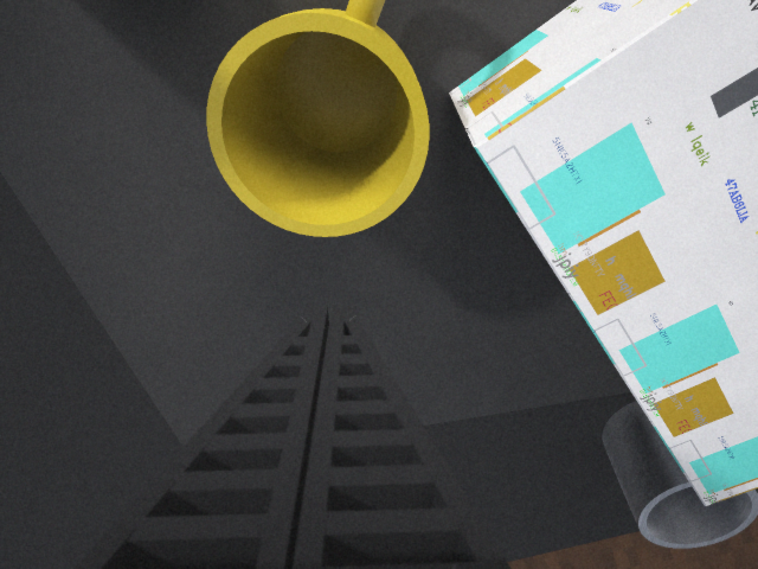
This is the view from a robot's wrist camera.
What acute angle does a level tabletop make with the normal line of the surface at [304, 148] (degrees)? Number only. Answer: 9
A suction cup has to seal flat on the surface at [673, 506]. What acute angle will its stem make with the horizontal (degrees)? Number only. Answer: 1
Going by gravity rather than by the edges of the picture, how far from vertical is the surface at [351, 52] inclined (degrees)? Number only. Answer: 90
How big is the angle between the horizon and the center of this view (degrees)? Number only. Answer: 58
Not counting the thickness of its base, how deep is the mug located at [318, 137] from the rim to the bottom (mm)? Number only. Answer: 65
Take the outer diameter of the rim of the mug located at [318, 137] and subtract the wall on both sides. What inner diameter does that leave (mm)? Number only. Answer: 61
